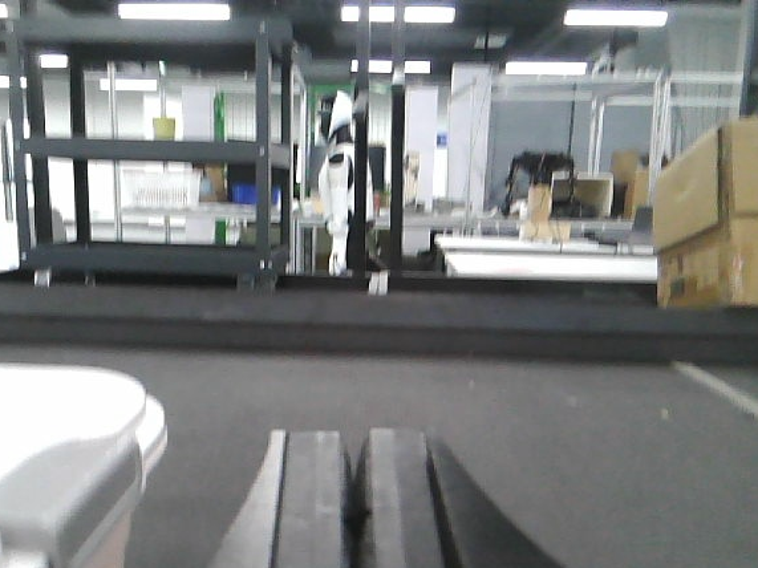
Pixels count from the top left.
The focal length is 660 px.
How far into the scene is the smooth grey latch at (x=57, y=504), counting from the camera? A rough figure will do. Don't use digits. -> two hundred nineteen millimetres
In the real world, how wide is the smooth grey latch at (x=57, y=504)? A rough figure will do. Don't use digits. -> thirty-nine millimetres
